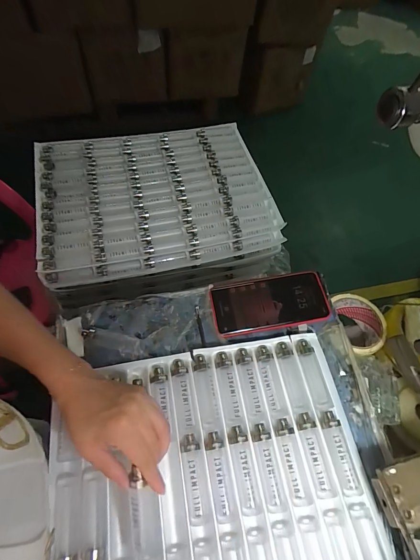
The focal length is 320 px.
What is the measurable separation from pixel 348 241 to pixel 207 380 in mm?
1337

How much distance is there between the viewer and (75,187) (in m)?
0.645

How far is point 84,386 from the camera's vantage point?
32.0 cm

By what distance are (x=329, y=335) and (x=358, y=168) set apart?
126.5 centimetres

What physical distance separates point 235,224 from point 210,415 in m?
0.374

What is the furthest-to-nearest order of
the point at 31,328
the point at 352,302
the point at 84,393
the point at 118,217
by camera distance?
the point at 118,217 → the point at 352,302 → the point at 31,328 → the point at 84,393

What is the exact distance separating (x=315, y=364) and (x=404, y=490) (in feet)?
0.485

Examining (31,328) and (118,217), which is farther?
(118,217)

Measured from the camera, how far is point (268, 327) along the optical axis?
0.440 metres

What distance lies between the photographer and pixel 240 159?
0.714 m

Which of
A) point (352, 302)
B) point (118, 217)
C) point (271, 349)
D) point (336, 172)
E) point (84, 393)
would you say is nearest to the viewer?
point (84, 393)

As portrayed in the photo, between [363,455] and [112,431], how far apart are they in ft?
0.946

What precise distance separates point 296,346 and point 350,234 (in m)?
1.257

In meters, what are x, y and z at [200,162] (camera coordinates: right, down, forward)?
(-0.022, -0.265, 0.721)

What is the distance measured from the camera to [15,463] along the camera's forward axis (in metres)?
0.261

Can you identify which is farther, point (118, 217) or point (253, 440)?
point (118, 217)

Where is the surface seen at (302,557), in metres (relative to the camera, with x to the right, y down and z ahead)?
(0.091, 0.274, 0.315)

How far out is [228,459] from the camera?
1.155 ft

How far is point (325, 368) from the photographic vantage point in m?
0.405

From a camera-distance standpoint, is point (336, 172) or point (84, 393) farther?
point (336, 172)

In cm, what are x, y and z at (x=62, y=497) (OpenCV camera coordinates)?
(-16.2, 23.9, 35.0)

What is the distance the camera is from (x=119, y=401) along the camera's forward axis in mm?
303

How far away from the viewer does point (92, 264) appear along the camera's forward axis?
570mm
